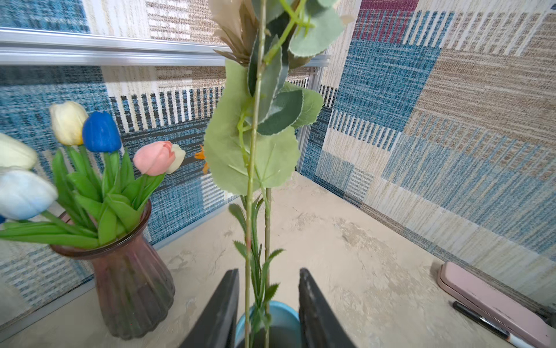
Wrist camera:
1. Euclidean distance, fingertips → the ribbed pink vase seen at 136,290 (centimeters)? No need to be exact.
My estimate: 29 centimeters.
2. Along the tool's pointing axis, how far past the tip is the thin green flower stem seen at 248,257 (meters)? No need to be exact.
Close to 0.04 meters.
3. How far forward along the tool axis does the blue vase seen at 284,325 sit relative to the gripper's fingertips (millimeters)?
Estimated 44 millimeters.
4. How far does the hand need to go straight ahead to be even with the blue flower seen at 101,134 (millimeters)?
Close to 144 millimeters.
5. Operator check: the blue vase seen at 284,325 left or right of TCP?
It's right for the blue vase seen at 284,325.
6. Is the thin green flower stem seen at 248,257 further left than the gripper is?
yes
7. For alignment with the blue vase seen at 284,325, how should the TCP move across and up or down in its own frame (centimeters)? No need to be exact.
Shift 2 centimeters to the right and 13 centimeters down.
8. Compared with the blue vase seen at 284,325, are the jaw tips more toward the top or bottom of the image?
The jaw tips are closer to the top edge than the blue vase seen at 284,325.
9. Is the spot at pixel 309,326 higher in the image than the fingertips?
No.
